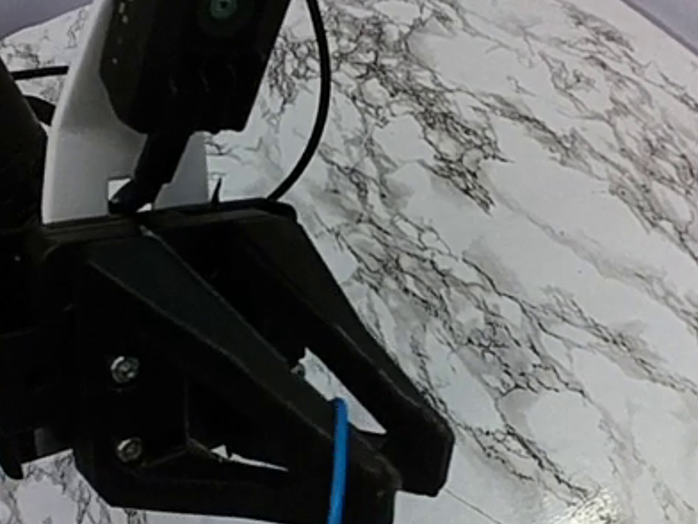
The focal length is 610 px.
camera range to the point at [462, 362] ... 36.3 cm.
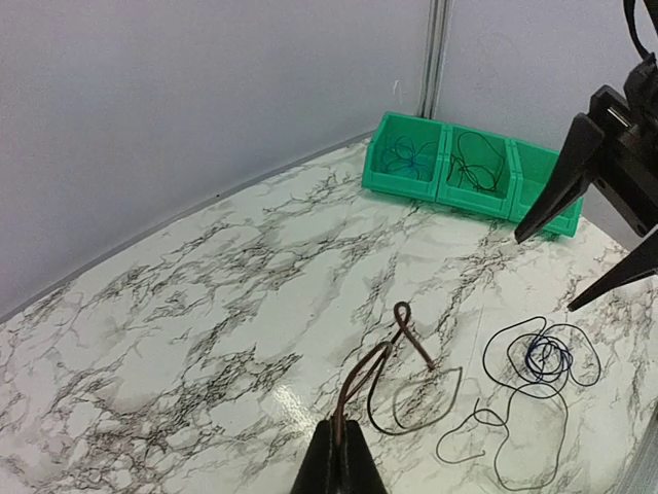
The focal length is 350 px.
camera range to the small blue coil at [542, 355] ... 36.7 cm.
